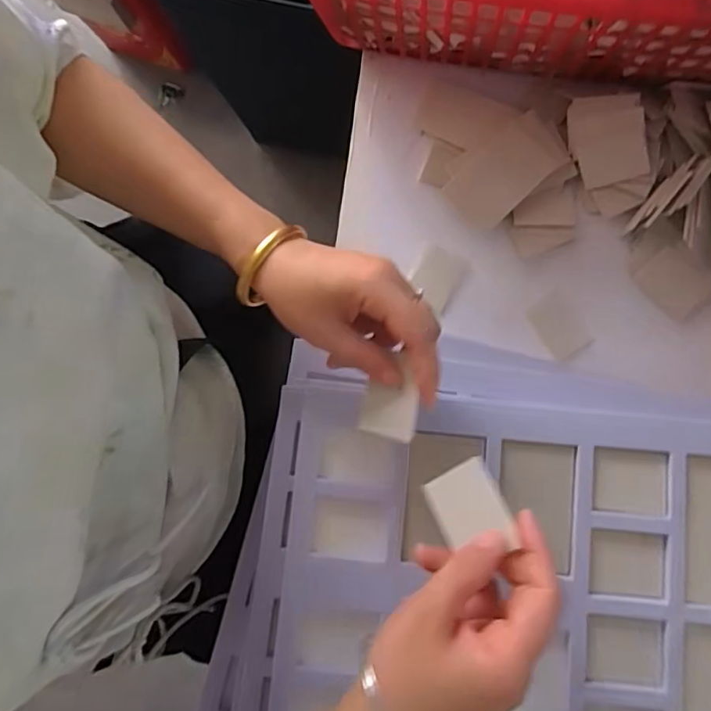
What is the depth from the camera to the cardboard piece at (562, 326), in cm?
46.5
